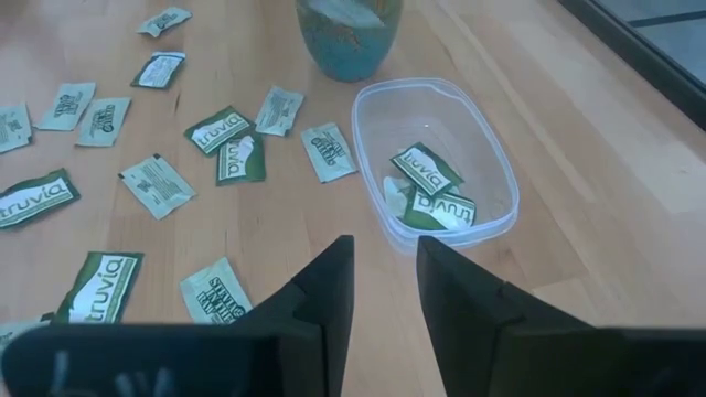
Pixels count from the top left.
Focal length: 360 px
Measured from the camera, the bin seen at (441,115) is 32 cm away.
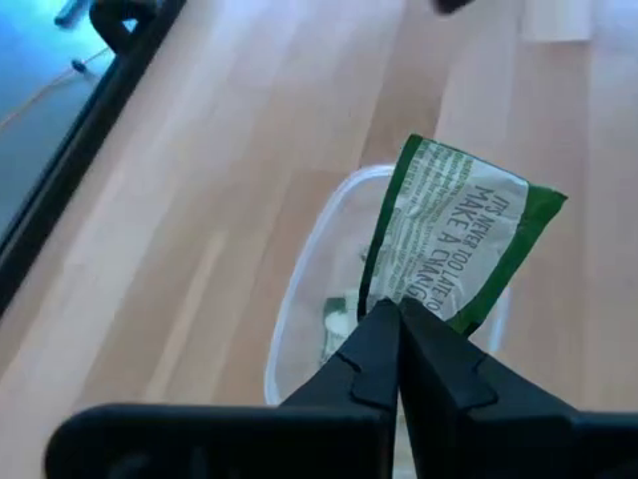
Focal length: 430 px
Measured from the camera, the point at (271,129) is 34 cm away.
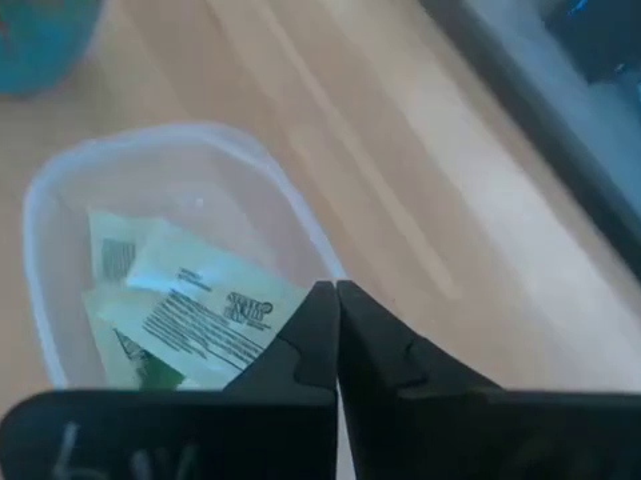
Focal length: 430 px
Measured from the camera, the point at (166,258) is 16 cm away.
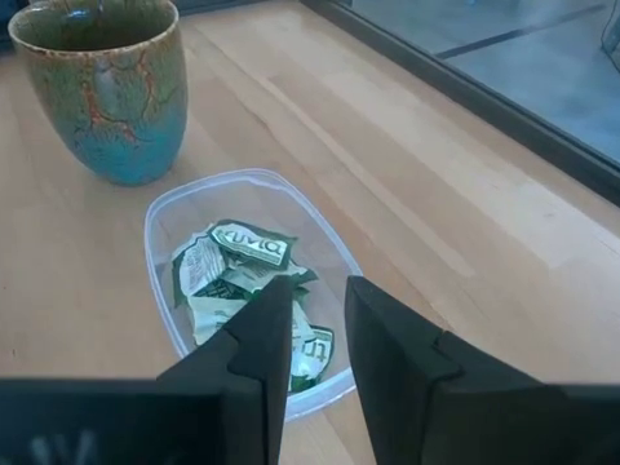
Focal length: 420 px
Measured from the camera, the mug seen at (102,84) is 23 cm away.
